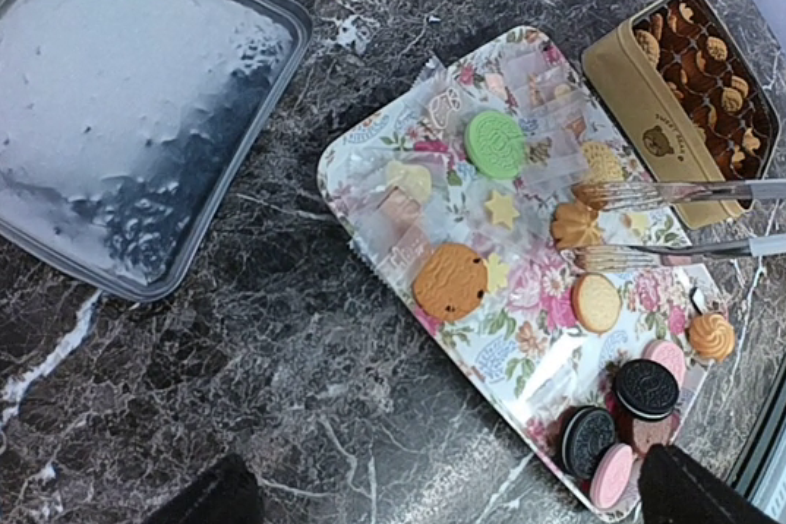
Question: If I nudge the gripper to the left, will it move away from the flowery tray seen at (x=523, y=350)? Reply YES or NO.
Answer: YES

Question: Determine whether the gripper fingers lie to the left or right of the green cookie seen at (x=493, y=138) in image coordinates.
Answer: Left

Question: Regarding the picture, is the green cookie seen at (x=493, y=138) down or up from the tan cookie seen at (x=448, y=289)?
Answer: Up

